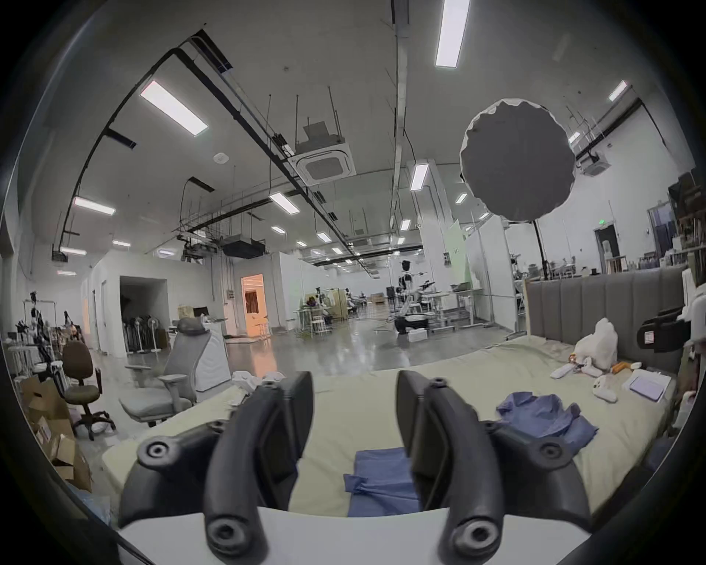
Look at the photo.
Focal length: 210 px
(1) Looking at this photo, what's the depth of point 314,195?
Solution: 24.6ft
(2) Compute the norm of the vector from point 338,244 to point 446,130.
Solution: 19.4ft
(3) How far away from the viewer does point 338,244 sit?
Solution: 28.2ft
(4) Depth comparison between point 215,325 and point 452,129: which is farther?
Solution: point 452,129
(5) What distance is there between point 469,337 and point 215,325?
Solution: 12.5ft
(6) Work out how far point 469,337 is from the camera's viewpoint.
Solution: 9.8ft
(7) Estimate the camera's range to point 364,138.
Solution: 16.2ft
